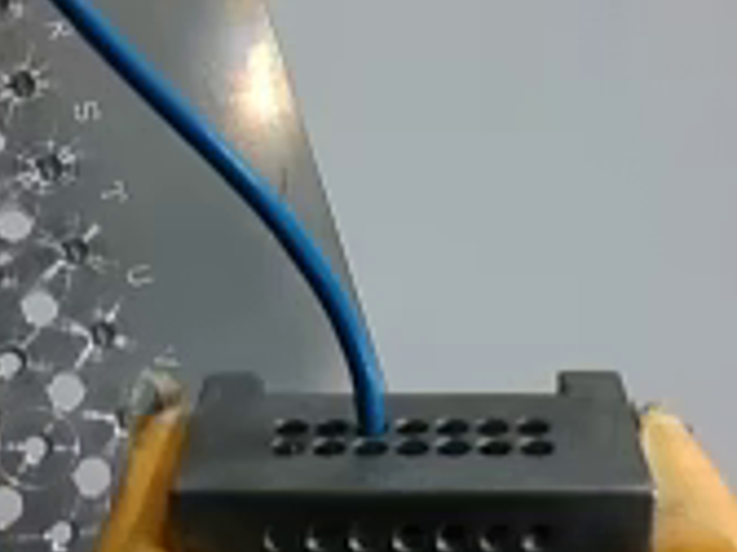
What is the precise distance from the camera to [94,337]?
0.30m

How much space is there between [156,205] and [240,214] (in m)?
0.02

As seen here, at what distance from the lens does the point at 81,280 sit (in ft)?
0.99

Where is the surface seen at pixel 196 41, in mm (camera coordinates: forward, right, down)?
(318, -41, -56)

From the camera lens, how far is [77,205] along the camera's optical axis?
0.30 m

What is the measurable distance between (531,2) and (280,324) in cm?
71.5

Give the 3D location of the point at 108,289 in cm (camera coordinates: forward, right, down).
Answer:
(30.4, -5.9, 0.3)

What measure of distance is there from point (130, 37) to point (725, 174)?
2.511ft

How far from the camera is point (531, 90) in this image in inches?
38.13

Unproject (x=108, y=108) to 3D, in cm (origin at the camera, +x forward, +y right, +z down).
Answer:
(31.0, -6.0, -3.9)

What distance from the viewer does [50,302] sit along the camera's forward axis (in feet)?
0.98

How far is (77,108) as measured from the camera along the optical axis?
0.31m

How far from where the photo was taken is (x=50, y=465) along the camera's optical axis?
0.29m

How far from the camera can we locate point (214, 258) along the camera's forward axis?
12.28 inches

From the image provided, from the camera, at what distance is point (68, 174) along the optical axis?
30.5cm
